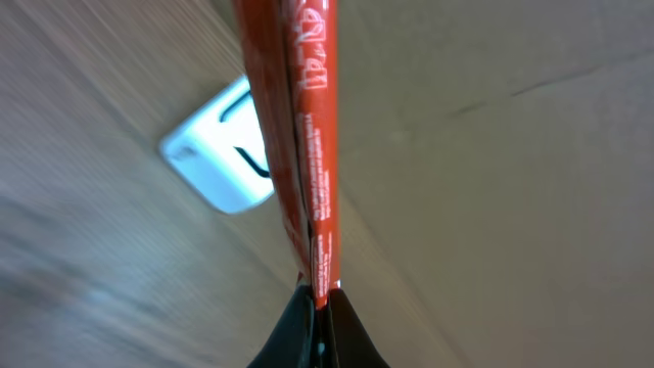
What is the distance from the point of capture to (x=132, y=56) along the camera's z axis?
0.939ft

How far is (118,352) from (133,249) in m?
0.07

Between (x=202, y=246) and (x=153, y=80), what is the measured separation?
0.512ft

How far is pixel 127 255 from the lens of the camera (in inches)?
10.06

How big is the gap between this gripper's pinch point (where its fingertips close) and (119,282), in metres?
0.22

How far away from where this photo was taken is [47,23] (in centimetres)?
24.8

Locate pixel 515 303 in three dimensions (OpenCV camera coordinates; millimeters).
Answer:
(253, 159, 435)

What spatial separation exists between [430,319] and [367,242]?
187 mm

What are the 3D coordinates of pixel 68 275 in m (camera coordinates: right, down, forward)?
(-0.178, 0.065, 0.229)

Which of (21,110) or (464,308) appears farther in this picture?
(464,308)

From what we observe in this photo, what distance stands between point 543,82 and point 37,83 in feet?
1.27

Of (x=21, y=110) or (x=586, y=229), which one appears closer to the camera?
(x=21, y=110)

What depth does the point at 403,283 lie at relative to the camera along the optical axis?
1.602ft

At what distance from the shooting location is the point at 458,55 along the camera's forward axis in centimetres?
28.5

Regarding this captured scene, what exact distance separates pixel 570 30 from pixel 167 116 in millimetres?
331

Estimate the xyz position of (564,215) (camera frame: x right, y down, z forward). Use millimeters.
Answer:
(241, 32, 329)

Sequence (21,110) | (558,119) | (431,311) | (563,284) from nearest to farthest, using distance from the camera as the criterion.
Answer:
(21,110) < (558,119) < (563,284) < (431,311)

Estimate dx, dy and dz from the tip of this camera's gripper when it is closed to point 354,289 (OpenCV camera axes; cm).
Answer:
(3.8, 10.0, 32.3)

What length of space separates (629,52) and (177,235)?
1.224 ft

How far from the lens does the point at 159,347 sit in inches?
10.21

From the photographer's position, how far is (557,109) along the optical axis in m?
0.28

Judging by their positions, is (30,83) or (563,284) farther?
(563,284)

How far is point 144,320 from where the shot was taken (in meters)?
0.26

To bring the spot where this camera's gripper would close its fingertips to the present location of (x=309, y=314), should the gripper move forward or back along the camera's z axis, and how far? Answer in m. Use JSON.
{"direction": "back", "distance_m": 0.019}

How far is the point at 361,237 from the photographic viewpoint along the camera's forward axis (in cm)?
44.5

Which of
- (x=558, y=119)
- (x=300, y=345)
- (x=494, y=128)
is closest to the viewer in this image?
(x=300, y=345)

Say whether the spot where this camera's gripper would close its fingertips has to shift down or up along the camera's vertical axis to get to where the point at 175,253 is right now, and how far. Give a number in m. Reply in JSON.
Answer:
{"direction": "down", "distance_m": 0.025}
